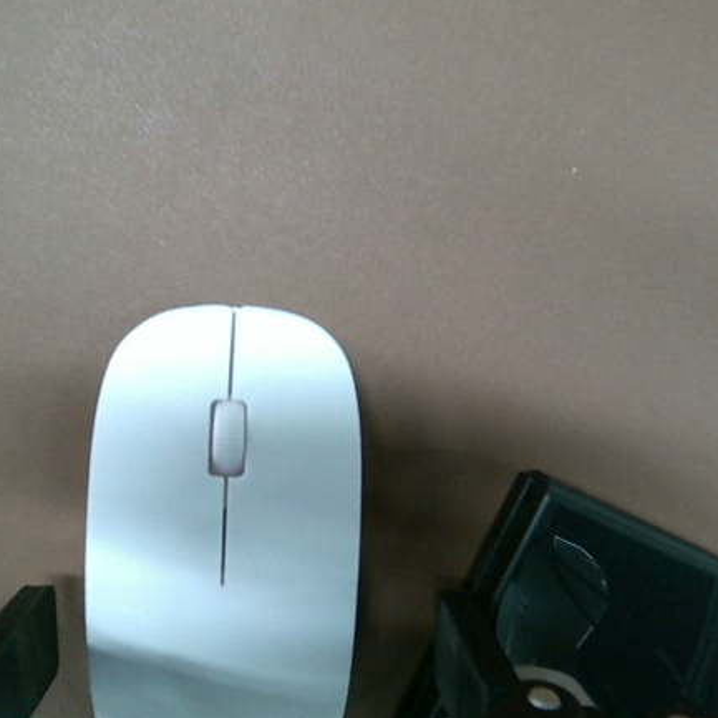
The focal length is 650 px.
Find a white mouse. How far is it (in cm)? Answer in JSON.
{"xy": [228, 461], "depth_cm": 14.0}
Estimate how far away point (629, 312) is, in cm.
15.6
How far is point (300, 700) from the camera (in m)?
0.146
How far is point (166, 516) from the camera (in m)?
0.140
